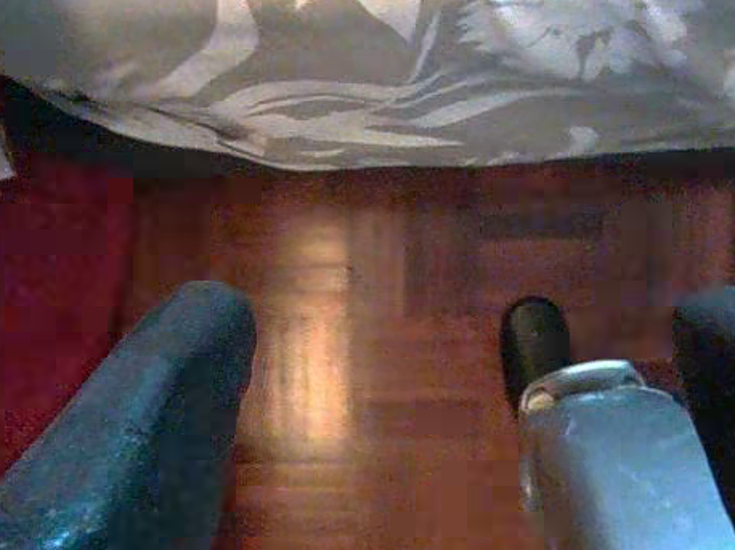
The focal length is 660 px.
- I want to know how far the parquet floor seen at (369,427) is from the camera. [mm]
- Approximately 669 millimeters.
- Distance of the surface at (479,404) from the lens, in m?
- 0.651 meters.
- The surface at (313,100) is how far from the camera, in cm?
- 31.1 centimeters or so.
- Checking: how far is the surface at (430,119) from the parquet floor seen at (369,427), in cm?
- Straight line: 41.4 centimeters.
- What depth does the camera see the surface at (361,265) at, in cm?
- Its depth is about 65.6 centimeters.
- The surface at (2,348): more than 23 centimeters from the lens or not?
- Yes.
